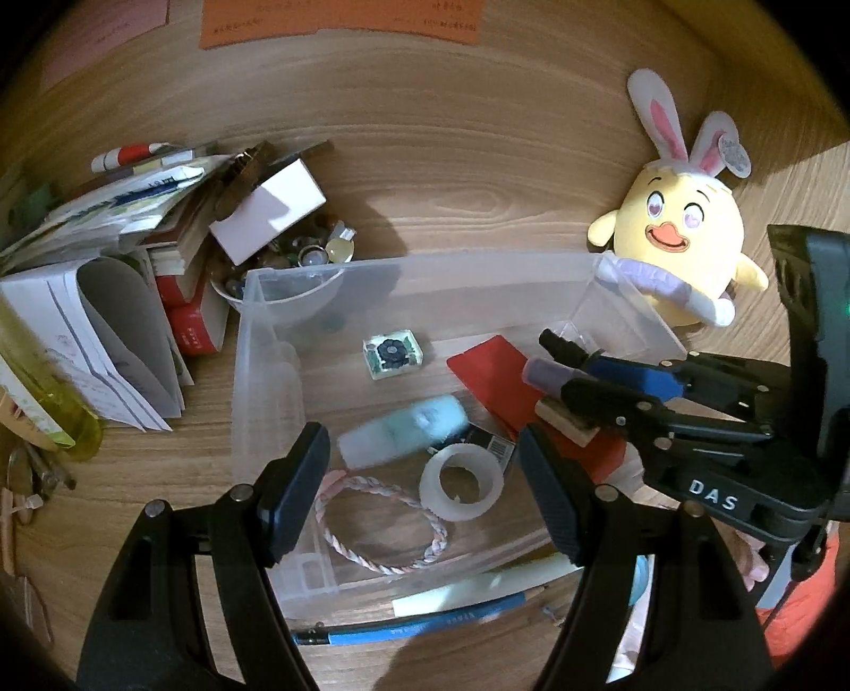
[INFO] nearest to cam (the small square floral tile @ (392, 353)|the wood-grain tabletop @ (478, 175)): the small square floral tile
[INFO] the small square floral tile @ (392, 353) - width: 37 mm
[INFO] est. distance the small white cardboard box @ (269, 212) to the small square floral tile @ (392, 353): 121 mm
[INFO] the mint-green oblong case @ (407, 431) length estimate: 74 mm
